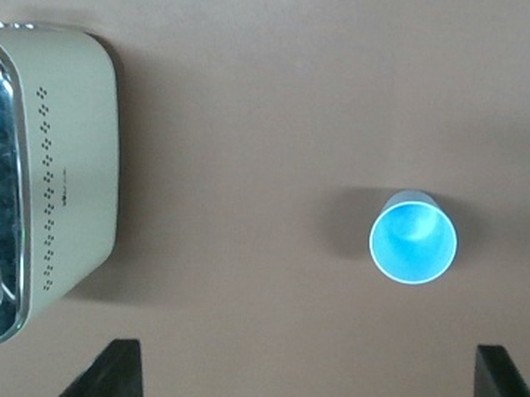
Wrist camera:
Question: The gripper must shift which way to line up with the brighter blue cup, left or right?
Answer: right

